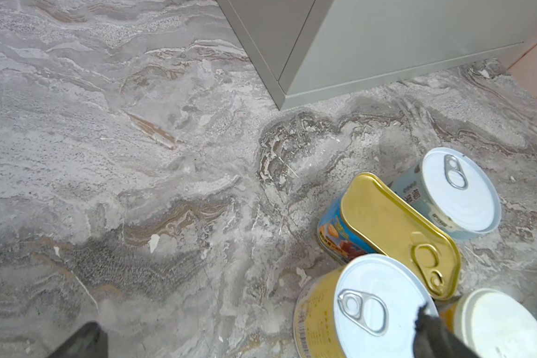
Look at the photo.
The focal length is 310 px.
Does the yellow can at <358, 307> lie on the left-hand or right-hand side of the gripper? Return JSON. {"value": "right"}
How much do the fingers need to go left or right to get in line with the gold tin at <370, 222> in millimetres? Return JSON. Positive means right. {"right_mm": 88}
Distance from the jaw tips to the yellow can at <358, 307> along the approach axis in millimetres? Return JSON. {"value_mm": 69}
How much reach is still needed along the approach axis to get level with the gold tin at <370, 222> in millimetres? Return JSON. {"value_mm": 128}
